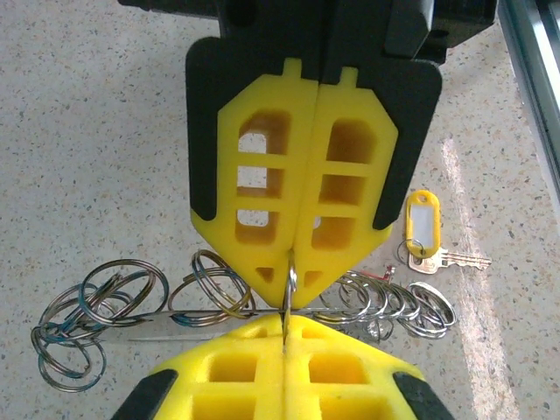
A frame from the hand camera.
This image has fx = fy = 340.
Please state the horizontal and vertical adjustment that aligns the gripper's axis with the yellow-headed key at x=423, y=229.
Right 9.5 cm; down 4.6 cm.
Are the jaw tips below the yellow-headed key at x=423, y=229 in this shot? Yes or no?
Yes.
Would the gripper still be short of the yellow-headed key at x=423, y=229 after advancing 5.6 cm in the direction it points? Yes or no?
Yes.
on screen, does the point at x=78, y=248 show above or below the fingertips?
Above.
